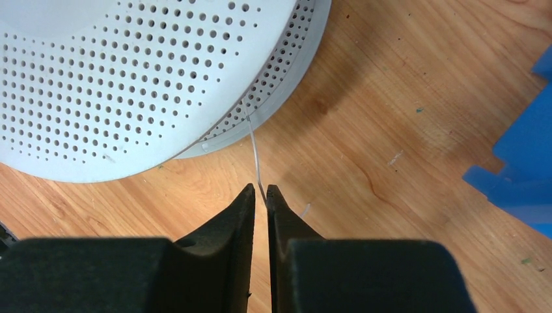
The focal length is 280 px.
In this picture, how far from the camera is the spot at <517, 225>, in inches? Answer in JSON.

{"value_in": 6.0}

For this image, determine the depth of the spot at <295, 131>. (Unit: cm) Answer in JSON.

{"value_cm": 16.8}

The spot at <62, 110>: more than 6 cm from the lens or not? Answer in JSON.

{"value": true}

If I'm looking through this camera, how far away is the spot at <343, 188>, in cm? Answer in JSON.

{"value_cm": 17.0}

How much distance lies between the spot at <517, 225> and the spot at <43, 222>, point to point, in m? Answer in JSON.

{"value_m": 0.337}

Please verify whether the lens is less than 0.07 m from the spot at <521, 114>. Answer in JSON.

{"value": false}

